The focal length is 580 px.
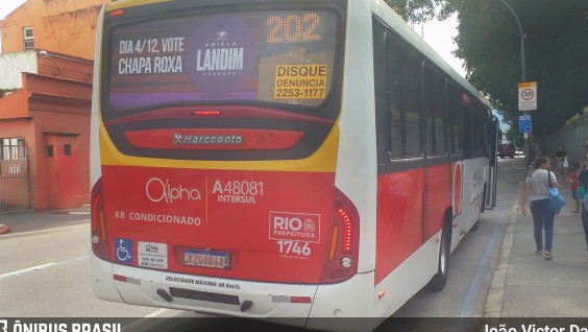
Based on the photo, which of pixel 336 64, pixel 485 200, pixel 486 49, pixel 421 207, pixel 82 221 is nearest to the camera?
pixel 336 64

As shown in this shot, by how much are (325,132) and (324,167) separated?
259 mm

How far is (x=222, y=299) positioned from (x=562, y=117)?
42.9 metres

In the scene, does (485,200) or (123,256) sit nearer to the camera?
(123,256)

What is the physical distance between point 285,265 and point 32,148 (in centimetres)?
1854

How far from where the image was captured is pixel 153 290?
4690mm

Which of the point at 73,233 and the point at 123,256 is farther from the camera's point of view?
the point at 73,233

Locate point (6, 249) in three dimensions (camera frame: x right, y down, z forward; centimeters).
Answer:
(-596, 172, 1204)

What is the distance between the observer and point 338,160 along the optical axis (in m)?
4.16

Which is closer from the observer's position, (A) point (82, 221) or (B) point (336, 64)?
(B) point (336, 64)

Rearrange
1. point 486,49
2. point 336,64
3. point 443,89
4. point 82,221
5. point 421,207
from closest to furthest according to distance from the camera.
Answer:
point 336,64, point 421,207, point 443,89, point 82,221, point 486,49

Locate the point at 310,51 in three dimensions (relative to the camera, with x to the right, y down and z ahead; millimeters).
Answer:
(122, -857, 4319)

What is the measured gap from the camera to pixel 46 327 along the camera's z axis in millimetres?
6014

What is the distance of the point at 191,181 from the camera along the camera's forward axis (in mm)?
4580

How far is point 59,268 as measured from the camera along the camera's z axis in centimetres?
932

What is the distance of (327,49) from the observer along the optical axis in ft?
14.0

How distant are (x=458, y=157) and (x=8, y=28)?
38077mm

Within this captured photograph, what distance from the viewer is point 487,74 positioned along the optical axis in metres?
35.3

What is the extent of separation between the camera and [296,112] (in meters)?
4.28

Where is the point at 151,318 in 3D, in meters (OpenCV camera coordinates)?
(-1.54, 1.66, 6.28)

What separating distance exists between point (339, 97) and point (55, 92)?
19.7 m

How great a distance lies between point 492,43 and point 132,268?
28562mm

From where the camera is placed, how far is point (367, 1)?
171 inches
